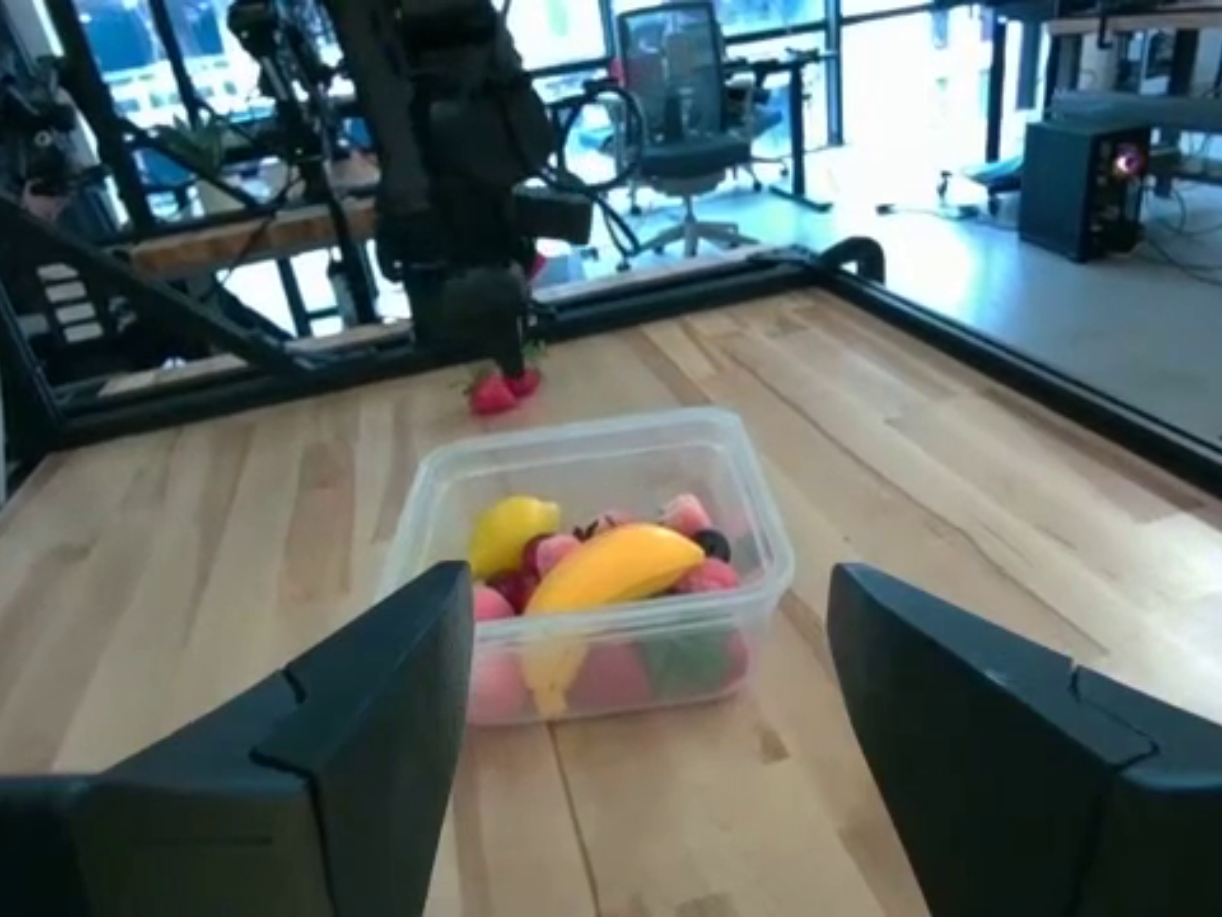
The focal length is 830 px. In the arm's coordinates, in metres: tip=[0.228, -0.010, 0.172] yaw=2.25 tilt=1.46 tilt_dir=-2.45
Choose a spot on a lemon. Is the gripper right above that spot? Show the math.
Lemon: pixel (512, 533)
Going straight down, the gripper lands: below the image
Offset right in the image ≈ -0.074 m
Offset up in the image ≈ 0.267 m
Image right, in the arm's axes = (cos(yaw), sin(yaw)) = (cos(2.25), sin(2.25)) = (-0.628, 0.778)
Image up, in the arm's axes = (-sin(yaw), cos(yaw)) = (-0.778, -0.628)
Move = offset right × image right + offset up × image up = -0.074 × (-0.628, 0.778) + 0.267 × (-0.778, -0.628) = (-0.161, -0.225) m
New position = tip + move = (0.228, -0.010) + (-0.161, -0.225) = (0.067, -0.235) m
Distance to move = √((-0.161)² + (-0.225)²) = 0.277 m
Lined up (within 0.02 m)? 0.277 ≥ 0.02, so no
